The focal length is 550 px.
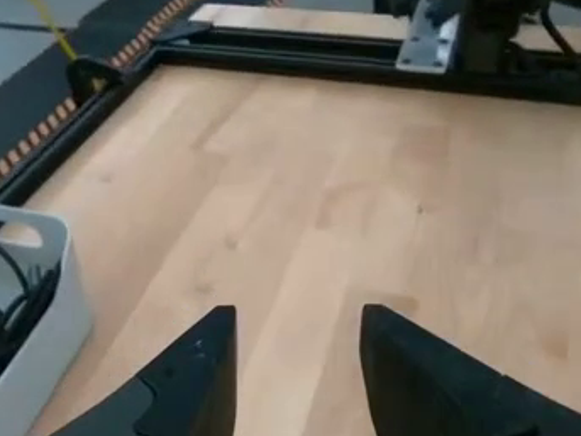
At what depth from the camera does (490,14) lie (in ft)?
1.77

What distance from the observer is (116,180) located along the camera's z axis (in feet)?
1.64

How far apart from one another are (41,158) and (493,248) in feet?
1.31

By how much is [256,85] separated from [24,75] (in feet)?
7.71

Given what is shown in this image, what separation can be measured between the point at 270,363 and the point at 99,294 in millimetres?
143

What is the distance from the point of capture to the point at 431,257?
413 mm

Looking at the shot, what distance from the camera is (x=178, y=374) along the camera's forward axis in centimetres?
7.4

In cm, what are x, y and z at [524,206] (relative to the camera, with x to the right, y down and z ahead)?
(18.4, -0.9, 45.0)

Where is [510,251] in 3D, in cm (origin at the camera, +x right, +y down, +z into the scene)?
(16.0, 2.5, 41.4)

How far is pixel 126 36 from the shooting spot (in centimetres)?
279.4

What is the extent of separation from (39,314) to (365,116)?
0.37m

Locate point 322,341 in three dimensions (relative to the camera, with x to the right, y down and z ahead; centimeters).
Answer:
(2.0, 8.1, 36.0)

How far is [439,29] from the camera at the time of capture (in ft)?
2.06

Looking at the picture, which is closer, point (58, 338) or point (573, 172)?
point (58, 338)

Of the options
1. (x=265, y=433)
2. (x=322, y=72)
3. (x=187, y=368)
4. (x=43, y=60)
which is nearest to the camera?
(x=187, y=368)

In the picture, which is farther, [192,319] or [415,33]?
[415,33]

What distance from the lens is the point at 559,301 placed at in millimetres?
379

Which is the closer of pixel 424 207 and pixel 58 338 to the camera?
pixel 58 338

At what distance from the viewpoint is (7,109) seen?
2314 millimetres

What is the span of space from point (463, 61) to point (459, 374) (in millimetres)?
547

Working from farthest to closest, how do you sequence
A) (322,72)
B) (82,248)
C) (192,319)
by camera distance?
(322,72) → (82,248) → (192,319)

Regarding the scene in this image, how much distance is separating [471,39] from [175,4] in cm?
282.0

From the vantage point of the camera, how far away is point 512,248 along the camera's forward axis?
16.40 inches
